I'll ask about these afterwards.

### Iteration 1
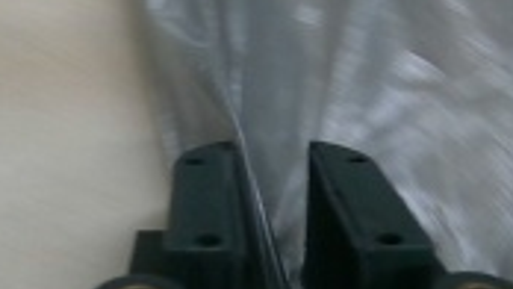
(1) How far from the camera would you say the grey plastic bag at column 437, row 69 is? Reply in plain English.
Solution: I'd estimate 141 mm.
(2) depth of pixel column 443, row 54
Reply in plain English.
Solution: About 143 mm.
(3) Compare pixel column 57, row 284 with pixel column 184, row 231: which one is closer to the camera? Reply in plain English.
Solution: Pixel column 184, row 231 is the nearer one.

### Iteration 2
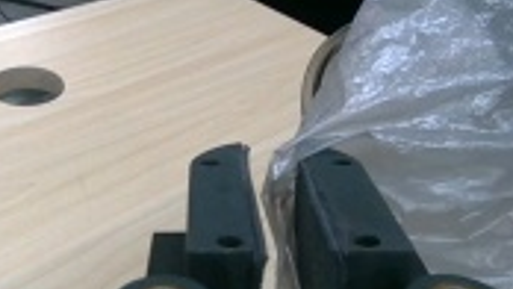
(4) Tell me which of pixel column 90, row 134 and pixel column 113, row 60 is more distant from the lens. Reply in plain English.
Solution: Farther: pixel column 113, row 60
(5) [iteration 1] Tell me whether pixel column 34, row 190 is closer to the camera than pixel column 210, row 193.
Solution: No
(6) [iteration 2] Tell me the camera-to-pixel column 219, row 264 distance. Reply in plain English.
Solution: Roughly 79 mm from the viewpoint.
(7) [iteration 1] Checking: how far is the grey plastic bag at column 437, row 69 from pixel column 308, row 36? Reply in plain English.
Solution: It comes to 31 mm.
